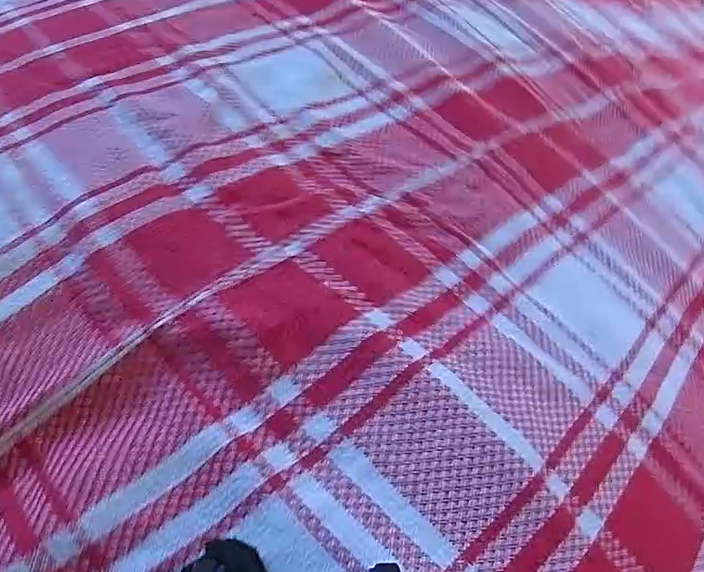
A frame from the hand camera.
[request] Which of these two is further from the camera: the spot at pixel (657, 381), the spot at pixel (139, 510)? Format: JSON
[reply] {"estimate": "spot at pixel (657, 381)"}
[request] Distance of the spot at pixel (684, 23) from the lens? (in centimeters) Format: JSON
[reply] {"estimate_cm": 63.8}
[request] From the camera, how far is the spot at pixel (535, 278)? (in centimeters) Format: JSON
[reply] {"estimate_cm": 20.2}
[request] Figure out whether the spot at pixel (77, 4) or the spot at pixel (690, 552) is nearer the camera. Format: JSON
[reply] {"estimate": "spot at pixel (690, 552)"}
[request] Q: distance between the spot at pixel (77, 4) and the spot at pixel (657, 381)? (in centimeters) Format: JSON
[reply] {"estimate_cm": 33.0}
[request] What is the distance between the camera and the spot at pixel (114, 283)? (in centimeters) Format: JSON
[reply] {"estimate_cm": 16.6}
